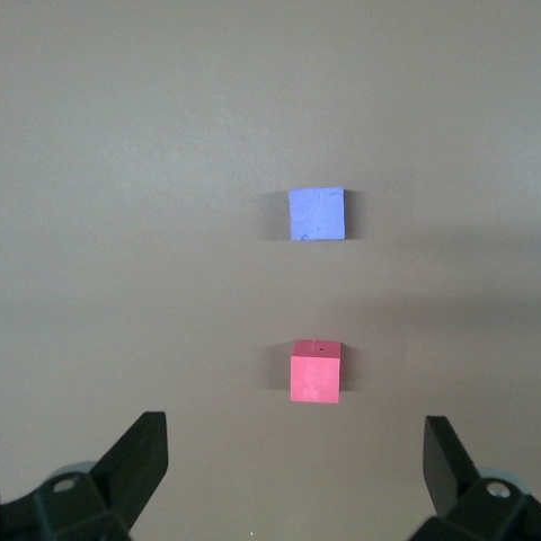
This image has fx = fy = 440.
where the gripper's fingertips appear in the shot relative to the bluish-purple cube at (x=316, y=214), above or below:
below
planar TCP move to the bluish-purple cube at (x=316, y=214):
right by 0.1 cm, up by 10.1 cm
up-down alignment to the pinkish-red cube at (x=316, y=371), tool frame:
down by 8.7 cm
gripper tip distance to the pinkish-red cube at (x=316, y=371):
37.5 cm
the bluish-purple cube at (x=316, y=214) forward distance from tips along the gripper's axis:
34.3 cm
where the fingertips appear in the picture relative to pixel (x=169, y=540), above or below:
above
